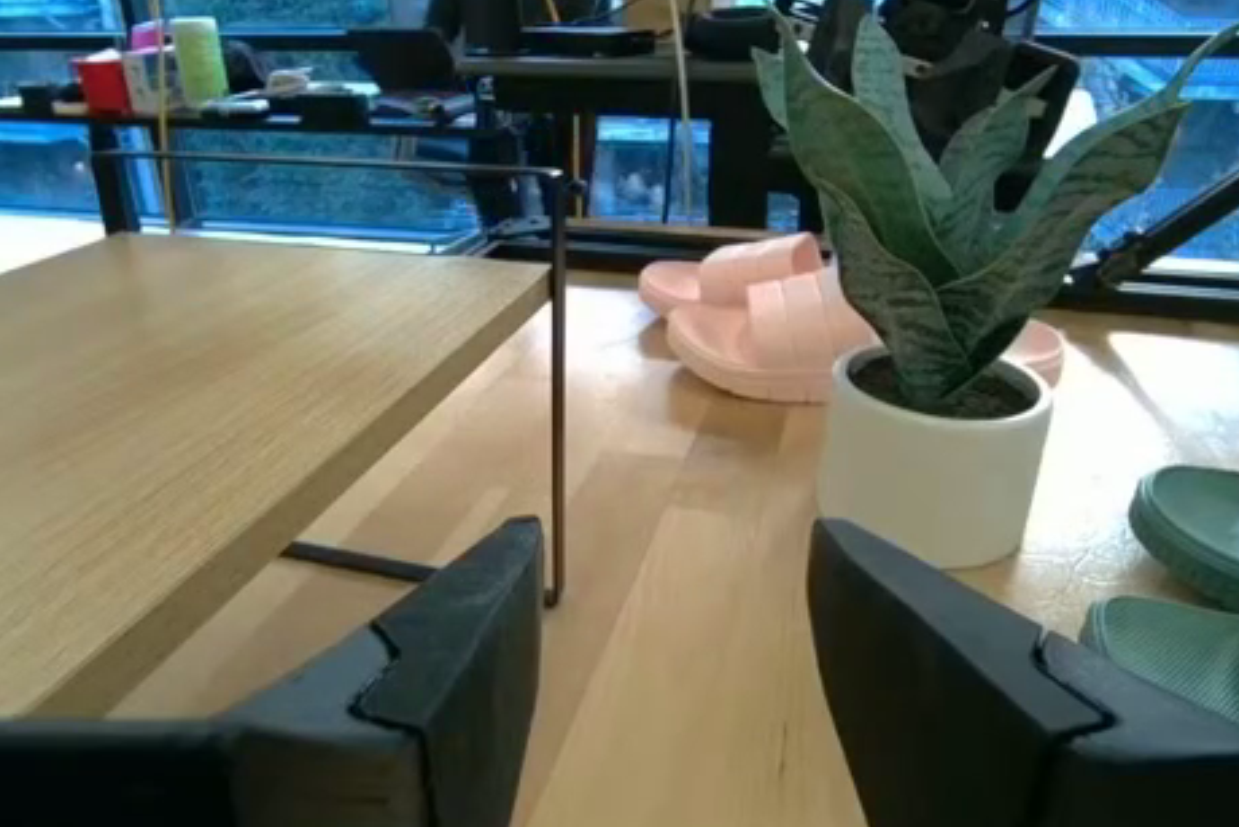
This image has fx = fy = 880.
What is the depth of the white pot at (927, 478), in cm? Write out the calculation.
True size ≈ 9.3 cm
Opposite edges: (824, 442), (1035, 473)
Size in pixels = √((1035 - 824)² + (473 - 442)²) = 213 px
Depth = focal length · true size / size in pixels = 880 · 9.3 / 213 = 38.4 cm
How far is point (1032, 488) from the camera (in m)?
0.40
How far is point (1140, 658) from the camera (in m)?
0.32
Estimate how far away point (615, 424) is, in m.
0.53
